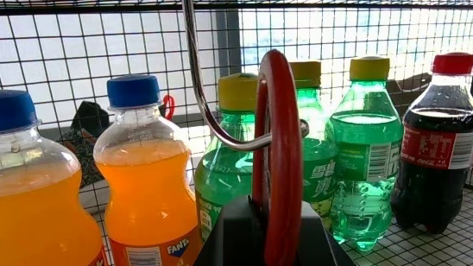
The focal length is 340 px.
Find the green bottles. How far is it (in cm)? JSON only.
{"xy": [344, 155], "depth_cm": 26.8}
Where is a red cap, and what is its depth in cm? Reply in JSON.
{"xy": [453, 64], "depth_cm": 28.1}
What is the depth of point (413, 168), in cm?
30.6
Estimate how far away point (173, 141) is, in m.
0.20
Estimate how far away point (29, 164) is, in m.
0.17
